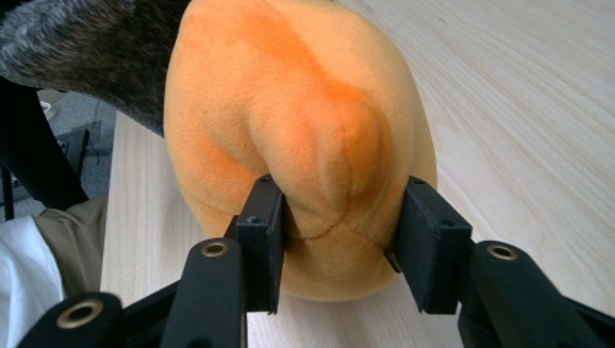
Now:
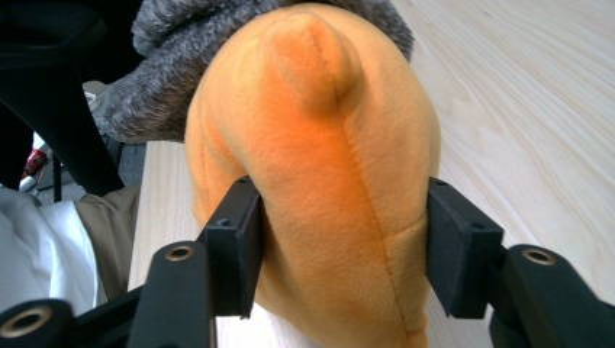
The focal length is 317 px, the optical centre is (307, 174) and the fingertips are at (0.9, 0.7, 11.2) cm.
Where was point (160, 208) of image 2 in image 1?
[129, 218]
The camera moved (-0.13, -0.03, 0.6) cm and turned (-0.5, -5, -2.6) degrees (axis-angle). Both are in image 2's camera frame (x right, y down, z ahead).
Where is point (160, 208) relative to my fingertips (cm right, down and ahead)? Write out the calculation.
In image 1: (129, 218)
Lens distortion: small
Corrected for the turn = (129, 218) rotated by (0.5, 5, 2.6) degrees = (162, 206)
Parallax in x = 162 − 160 = 2 px, too small to triangulate
Depth by eye ≈ 21.9 cm
Right of the camera ≈ -10.3 cm
Down from the camera ≈ 2.4 cm
From the fingertips = (right, down, depth) − fingertips = (-10.3, 2.4, 21.9) − (0.9, 0.7, 11.2) = (-11.2, 1.7, 10.7) cm
Between the fingers? no
